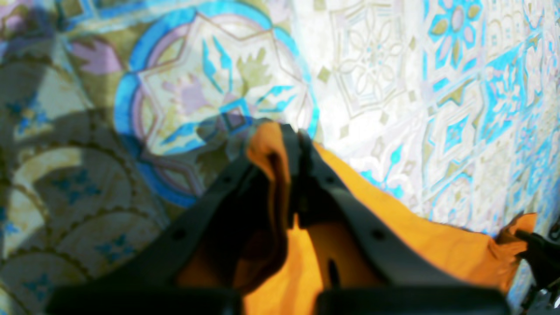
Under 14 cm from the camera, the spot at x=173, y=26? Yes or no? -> yes
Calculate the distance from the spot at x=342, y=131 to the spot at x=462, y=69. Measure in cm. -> 13.7 cm
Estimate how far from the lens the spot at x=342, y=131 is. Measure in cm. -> 14.1 cm
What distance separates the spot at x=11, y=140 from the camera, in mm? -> 73 mm
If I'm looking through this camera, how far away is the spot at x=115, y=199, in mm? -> 92 mm
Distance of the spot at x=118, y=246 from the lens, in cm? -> 9.6 cm
